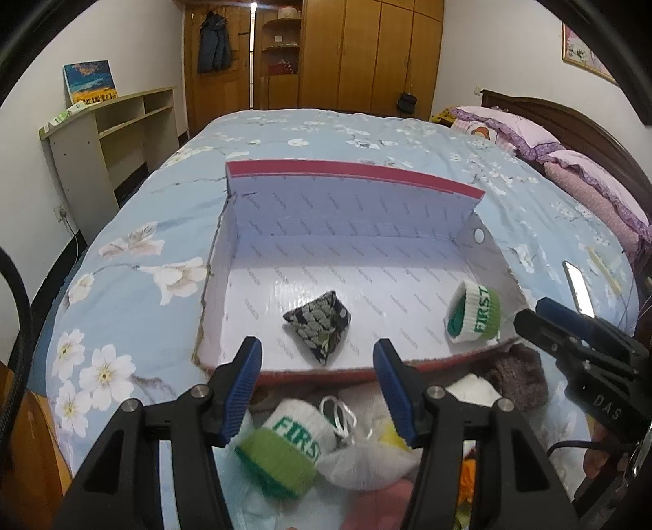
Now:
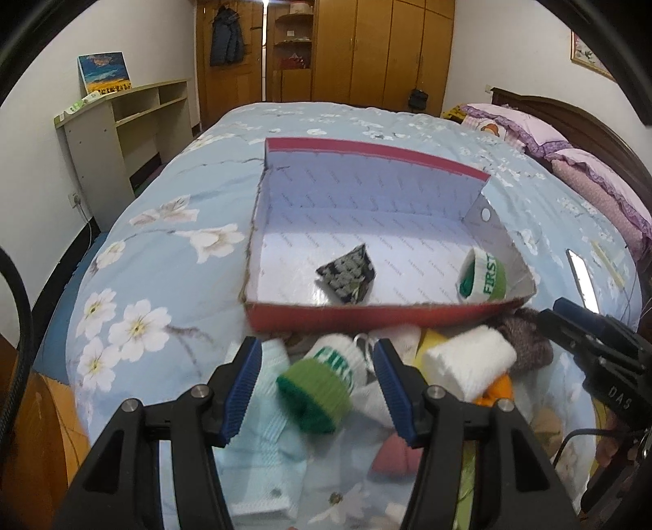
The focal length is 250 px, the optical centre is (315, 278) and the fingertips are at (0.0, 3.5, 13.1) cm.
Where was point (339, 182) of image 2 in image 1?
[313, 206]
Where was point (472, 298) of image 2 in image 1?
[462, 337]
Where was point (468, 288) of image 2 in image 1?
[457, 327]
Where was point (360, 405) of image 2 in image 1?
[326, 472]
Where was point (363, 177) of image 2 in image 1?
[339, 200]
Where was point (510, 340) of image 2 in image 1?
[501, 387]
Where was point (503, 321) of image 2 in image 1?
[495, 363]
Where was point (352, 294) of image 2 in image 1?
[321, 346]
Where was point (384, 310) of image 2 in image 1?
[353, 374]
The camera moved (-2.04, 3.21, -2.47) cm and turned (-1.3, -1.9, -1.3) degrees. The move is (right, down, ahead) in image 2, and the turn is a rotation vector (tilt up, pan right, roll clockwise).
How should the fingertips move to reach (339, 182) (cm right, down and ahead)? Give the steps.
In image 1: (313, 206)
Lens distortion: too large to triangulate
Depth ≈ 27.0 cm
Right of the camera ≈ 2.8 cm
Down from the camera ≈ -11.1 cm
From the fingertips = (right, down, depth) - fingertips = (2.8, -11.1, 27.0) - (0.0, 3.5, 13.1) = (2.8, -14.6, 13.9) cm
Between the fingers? no
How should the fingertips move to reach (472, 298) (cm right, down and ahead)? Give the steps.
In image 1: (462, 337)
Lens distortion: too large to triangulate
Depth ≈ 21.0 cm
Right of the camera ≈ 15.4 cm
Down from the camera ≈ 1.9 cm
From the fingertips = (right, down, depth) - fingertips = (15.4, 1.9, 21.0) - (0.0, 3.5, 13.1) = (15.4, -1.6, 7.9) cm
Between the fingers? no
